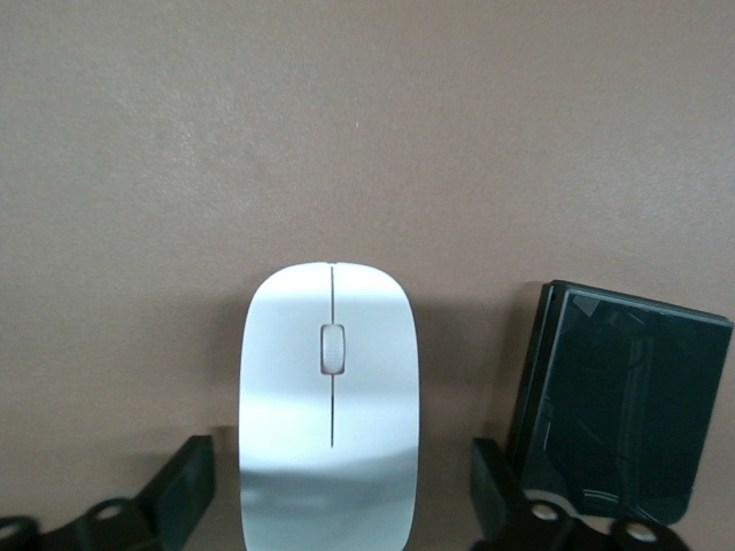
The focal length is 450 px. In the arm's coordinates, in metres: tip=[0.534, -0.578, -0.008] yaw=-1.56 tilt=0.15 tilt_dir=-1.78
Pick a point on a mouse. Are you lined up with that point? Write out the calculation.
Mouse: at (330, 402)
Spot straight below the gripper: (343, 448)
Offset right in the picture ≈ -0.005 m
Offset up in the picture ≈ 0.025 m
Picture right, in the arm's axes = (cos(yaw), sin(yaw)) = (cos(-1.56), sin(-1.56)) = (0.011, -1.000)
Picture up, in the arm's axes = (-sin(yaw), cos(yaw)) = (1.000, 0.011)
Move = offset right × picture right + offset up × picture up = -0.005 × (0.011, -1.000) + 0.025 × (1.000, 0.011) = (0.025, 0.005) m
New position = tip + move = (0.534, -0.578) + (0.025, 0.005) = (0.559, -0.573) m
Distance to move = √(0.025² + 0.005²) = 0.025 m
Lined up (within 0.02 m)? 0.025 ≥ 0.02, so no
